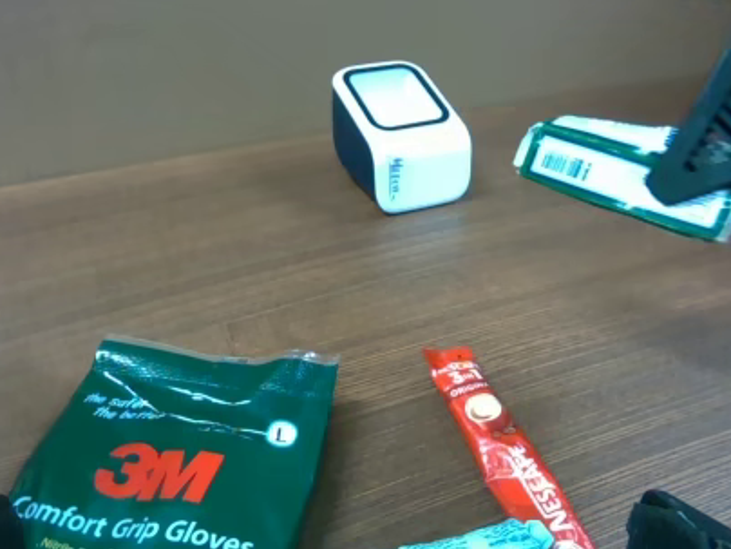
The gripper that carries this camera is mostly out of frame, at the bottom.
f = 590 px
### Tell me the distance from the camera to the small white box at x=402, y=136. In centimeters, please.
46.2 cm

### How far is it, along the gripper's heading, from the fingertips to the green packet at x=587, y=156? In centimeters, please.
20.9 cm

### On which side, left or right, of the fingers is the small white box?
right

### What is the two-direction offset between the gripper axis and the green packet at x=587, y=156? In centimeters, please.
right by 12.1 cm, up by 1.9 cm

